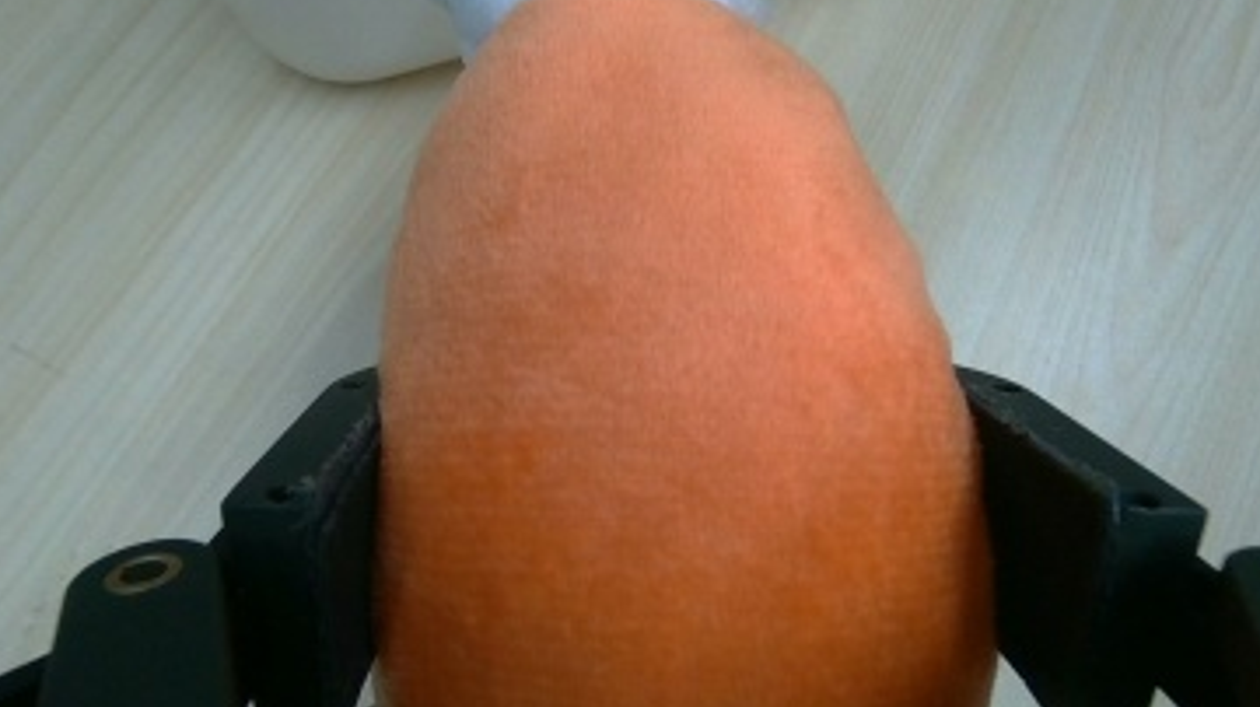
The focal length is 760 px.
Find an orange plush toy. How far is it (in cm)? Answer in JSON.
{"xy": [687, 600], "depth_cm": 6.5}
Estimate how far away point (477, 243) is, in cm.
7.6
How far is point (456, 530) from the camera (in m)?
0.070
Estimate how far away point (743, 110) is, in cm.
8.2
